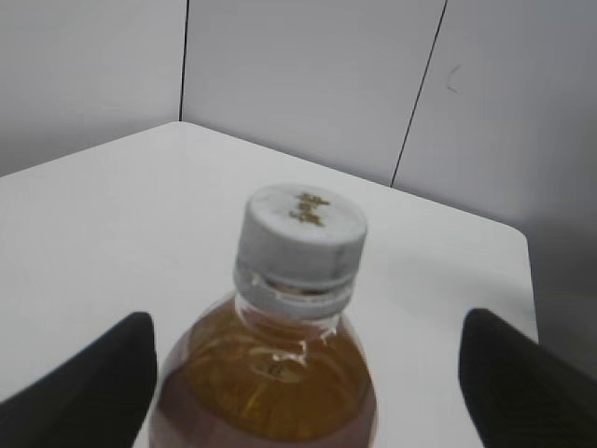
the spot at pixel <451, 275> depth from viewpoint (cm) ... 50.0
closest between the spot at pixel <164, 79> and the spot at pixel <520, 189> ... spot at pixel <520, 189>
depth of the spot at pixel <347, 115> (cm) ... 68.5
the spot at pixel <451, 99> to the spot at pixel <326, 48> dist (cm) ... 18.9
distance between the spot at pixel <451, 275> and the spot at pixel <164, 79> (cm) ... 53.9
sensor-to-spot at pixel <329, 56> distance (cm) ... 66.4
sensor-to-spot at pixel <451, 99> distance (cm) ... 62.0
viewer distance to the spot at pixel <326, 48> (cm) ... 66.2
